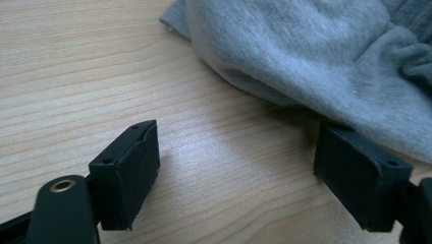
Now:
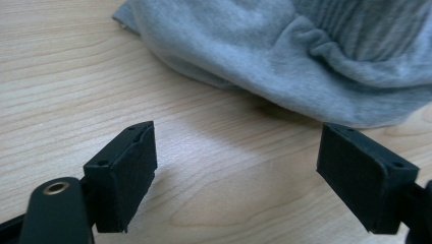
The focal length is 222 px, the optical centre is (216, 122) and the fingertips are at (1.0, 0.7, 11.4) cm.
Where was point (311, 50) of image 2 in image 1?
[408, 69]
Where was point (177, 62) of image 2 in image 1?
[236, 75]
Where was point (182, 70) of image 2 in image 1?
[239, 84]
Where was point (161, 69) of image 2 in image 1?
[212, 80]
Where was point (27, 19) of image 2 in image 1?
[72, 20]
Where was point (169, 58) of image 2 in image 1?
[228, 71]
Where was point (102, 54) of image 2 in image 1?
[147, 60]
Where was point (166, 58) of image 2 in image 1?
[224, 70]
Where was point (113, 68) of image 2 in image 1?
[159, 76]
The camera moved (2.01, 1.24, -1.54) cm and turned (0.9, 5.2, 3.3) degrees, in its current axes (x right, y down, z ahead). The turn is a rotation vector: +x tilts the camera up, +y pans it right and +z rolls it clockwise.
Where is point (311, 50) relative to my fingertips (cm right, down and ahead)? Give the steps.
Same point in image 1: (408, 69)
Lens distortion: small
With the camera's turn undone = (408, 69) rotated by (-0.9, -5.2, -3.3) degrees = (372, 67)
Disparity in x = 372 − 311 = 61 px
Pixels from centre = 372 − 216 = 156 px
Depth = (focal length × move right − pixels from centre × move ahead) / disparity = (222 × 2.01 − 156 × (-1.54)) / 61 = (446.22 − (-240.24)) / 61 = 686.46 / 61 = 11.3 cm
Right of the camera = (x − centre x) × depth / focal length = (311 − 216) × 11.3 / 222 = 4.8 cm
Down from the camera = (y − centre y) × depth / focal length = (50 − 122) × 11.3 / 222 = -3.7 cm
From the fingertips = (right, down, depth) − fingertips = (4.8, -3.7, 11.3) − (1.0, 0.7, 11.4) = (3.8, -4.4, -0.1) cm
Between the fingers? no
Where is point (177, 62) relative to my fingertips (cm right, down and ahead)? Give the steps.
Same point in image 1: (236, 75)
Lens distortion: small
With the camera's turn undone = (236, 75) rotated by (-0.9, -5.2, -3.3) degrees = (213, 78)
Disparity in x = 213 − 177 = 36 px
Pixels from centre = 213 − 216 = -3 px
Depth = (focal length × move right − pixels from centre × move ahead) / disparity = (222 × 2.01 − (-3) × (-1.54)) / 36 = (446.22 − 4.62) / 36 = 441.6 / 36 = 12.3 cm
Right of the camera = (x − centre x) × depth / focal length = (177 − 216) × 12.3 / 222 = -2.2 cm
Down from the camera = (y − centre y) × depth / focal length = (62 − 122) × 12.3 / 222 = -3.3 cm
From the fingertips = (right, down, depth) − fingertips = (-2.2, -3.3, 12.3) − (1.0, 0.7, 11.4) = (-3.2, -4.0, 0.9) cm
Between the fingers? no
